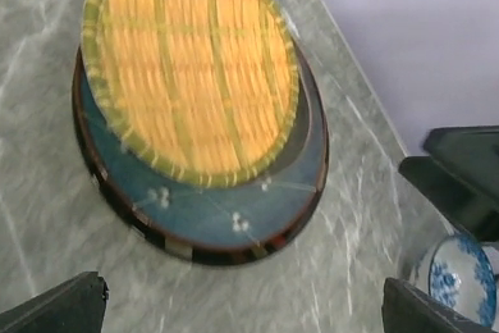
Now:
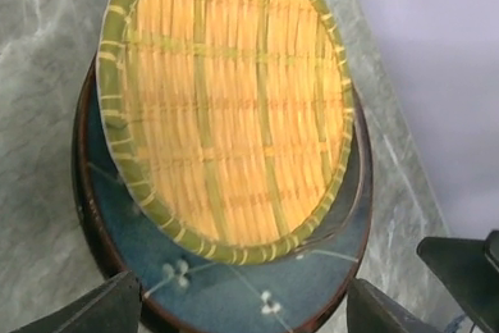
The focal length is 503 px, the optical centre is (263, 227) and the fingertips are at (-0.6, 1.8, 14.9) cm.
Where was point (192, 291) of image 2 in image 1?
[172, 209]
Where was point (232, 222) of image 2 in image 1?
[199, 155]
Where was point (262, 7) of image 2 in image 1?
out of view
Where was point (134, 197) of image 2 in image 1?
[118, 135]
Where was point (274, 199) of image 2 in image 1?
[234, 139]
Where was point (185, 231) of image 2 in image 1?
[159, 157]
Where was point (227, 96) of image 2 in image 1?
[187, 62]
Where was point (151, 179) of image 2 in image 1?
[129, 121]
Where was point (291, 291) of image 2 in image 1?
[257, 213]
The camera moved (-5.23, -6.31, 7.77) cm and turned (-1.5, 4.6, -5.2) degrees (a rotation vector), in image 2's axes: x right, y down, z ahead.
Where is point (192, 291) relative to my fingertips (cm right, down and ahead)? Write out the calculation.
Match in image 1: (172, 209)
Lens distortion: small
With the camera's turn undone = (172, 209) rotated by (1.5, -4.6, 5.2) degrees = (132, 185)
Parallax in y = 185 - 291 = -106 px
Pixels from centre = 185 - 227 = -42 px
Depth = (focal length * move down - pixels from centre * move ahead) / parallax = (503 * (-6.31) - (-42) * 7.77) / (-106) = (-3173.93 - (-326.34)) / (-106) = -2847.59 / (-106) = 26.9 cm
Right of the camera = (x - centre x) * depth / focal length = (192 - 263) * 26.9 / 503 = -3.8 cm
Down from the camera = (y - centre y) * depth / focal length = (291 - 227) * 26.9 / 503 = 3.4 cm
Offset = (right, down, depth) - fingertips = (-3.8, 3.4, 26.9) - (-0.6, 1.8, 14.9) = (-3.2, 1.6, 12.0) cm
Would closing now pinch that exact spot? no
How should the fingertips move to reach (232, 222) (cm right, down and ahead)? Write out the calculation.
Match in image 1: (199, 155)
Lens distortion: small
With the camera's turn undone = (199, 155) rotated by (1.5, -4.6, 5.2) degrees = (165, 133)
Parallax in y = 133 - 222 = -89 px
Pixels from centre = 133 - 227 = -94 px
Depth = (focal length * move down - pixels from centre * move ahead) / parallax = (503 * (-6.31) - (-94) * 7.77) / (-89) = (-3173.93 - (-730.38)) / (-89) = -2443.55 / (-89) = 27.5 cm
Right of the camera = (x - centre x) * depth / focal length = (232 - 263) * 27.5 / 503 = -1.7 cm
Down from the camera = (y - centre y) * depth / focal length = (222 - 227) * 27.5 / 503 = -0.3 cm
Offset = (right, down, depth) - fingertips = (-1.7, -0.3, 27.5) - (-0.6, 1.8, 14.9) = (-1.1, -2.1, 12.6) cm
Would closing now pinch that exact spot? no
